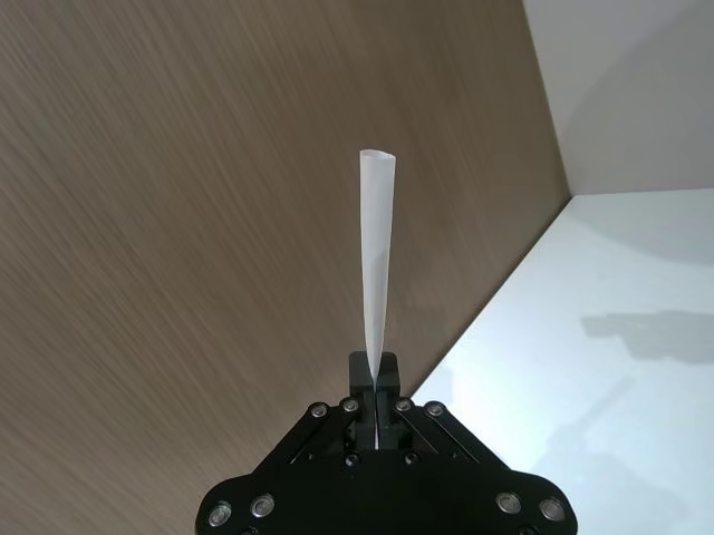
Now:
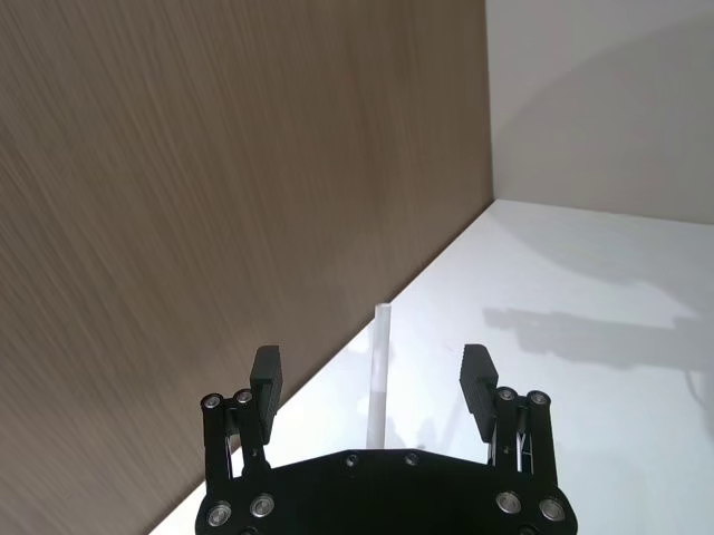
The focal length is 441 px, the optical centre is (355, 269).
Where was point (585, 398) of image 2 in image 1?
[705, 402]
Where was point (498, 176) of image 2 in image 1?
[572, 172]
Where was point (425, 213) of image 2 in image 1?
[498, 225]
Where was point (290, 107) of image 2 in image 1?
[346, 153]
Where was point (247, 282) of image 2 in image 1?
[330, 321]
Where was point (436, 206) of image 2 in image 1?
[509, 216]
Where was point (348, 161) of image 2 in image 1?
[410, 190]
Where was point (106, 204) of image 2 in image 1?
[199, 272]
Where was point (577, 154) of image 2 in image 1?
[657, 134]
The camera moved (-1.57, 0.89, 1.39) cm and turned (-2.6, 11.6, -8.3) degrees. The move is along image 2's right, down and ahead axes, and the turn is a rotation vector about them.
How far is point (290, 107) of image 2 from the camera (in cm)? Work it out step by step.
In image 1: (346, 153)
Lens distortion: small
Corrected for the turn = (346, 153) rotated by (2.6, -11.6, 8.3) degrees = (274, 122)
Shift in x = 274 - 290 = -16 px
Pixels from centre = 274 - 355 = -81 px
Depth = (focal length * move right - pixels from centre * move ahead) / shift = (441 * (-1.57) - (-81) * 1.39) / (-16) = (-692.37 - (-112.59)) / (-16) = -579.78 / (-16) = 36.2 cm
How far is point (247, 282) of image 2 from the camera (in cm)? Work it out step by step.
In image 1: (330, 321)
Lens distortion: small
Corrected for the turn = (330, 321) rotated by (2.6, -11.6, 8.3) degrees = (233, 291)
Shift in x = 233 - 247 = -14 px
Pixels from centre = 233 - 355 = -122 px
Depth = (focal length * move right - pixels from centre * move ahead) / shift = (441 * (-1.57) - (-122) * 1.39) / (-14) = (-692.37 - (-169.58)) / (-14) = -522.79 / (-14) = 37.3 cm
